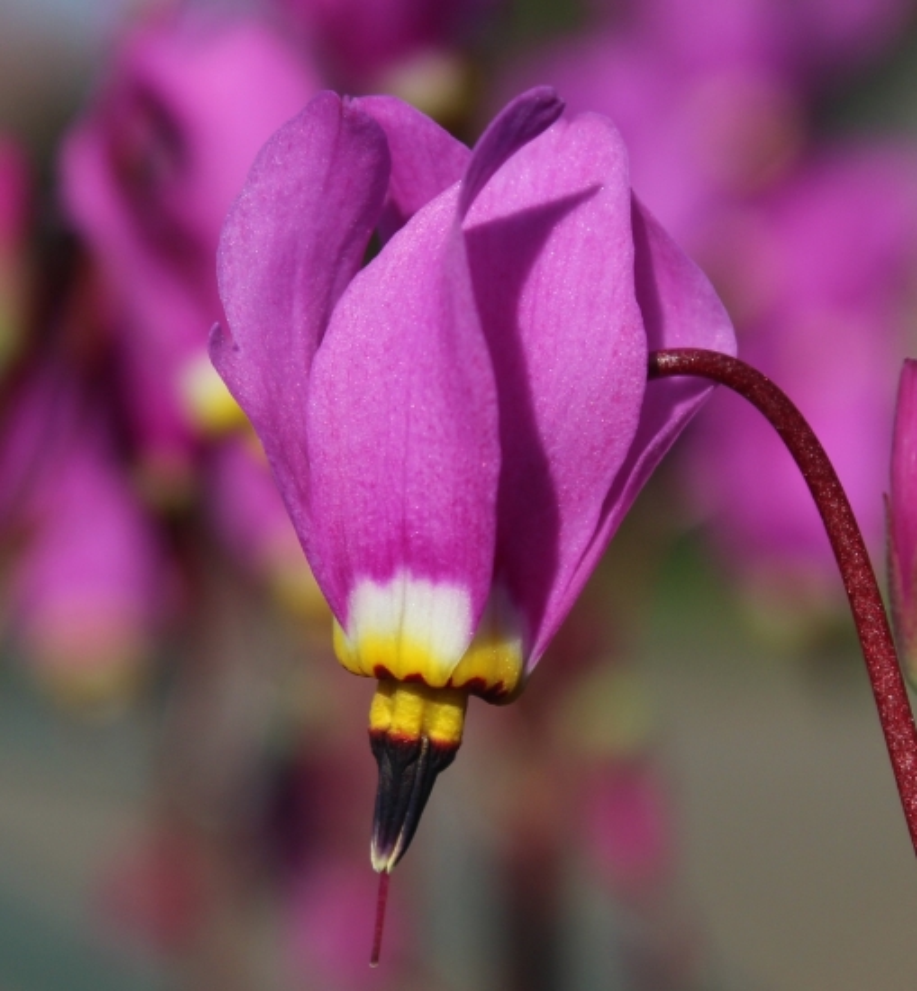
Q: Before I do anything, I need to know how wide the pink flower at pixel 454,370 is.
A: The pink flower at pixel 454,370 is approximately 1.7 cm in width.
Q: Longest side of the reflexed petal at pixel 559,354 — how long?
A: Based on the photo, the length of the reflexed petal at pixel 559,354 is estimated at 1.8 cm.
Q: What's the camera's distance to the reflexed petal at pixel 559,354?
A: The range from the camera to the reflexed petal at pixel 559,354 is 7.2 cm.
